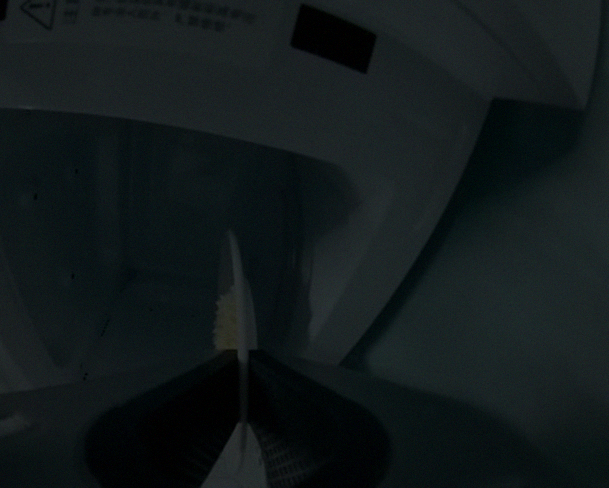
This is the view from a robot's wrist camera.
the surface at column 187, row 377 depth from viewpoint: 7.1 centimeters
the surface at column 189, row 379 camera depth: 7.0 centimeters
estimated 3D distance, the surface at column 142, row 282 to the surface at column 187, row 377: 32.5 centimeters
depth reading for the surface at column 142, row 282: 31.9 centimeters
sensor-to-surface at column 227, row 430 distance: 8.8 centimeters
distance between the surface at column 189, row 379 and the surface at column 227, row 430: 4.1 centimeters
